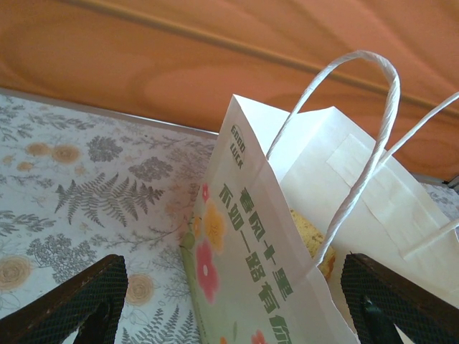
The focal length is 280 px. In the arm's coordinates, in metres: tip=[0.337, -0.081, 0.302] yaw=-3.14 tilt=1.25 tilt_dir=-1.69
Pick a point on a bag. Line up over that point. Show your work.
Bag: at (272, 272)
Going straight down, the gripper lands: below the picture
Offset right in the picture ≈ 0.057 m
Offset up in the picture ≈ 0.041 m
Picture right, in the arm's axes = (cos(yaw), sin(yaw)) = (cos(-3.14), sin(-3.14)) = (-1.000, -0.002)
Picture up, in the arm's axes = (-sin(yaw), cos(yaw)) = (0.002, -1.000)
Move = offset right · picture right + offset up · picture up = 0.057 · (-1.000, -0.002) + 0.041 · (0.002, -1.000) = (-0.057, -0.041) m
Target = tip + move = (0.337, -0.081) + (-0.057, -0.041) = (0.280, -0.122) m
Distance to move = √((-0.057)² + (-0.041)²) = 0.070 m
Lined up before moving (within 0.02 m)? 0.070 ≥ 0.02, so no
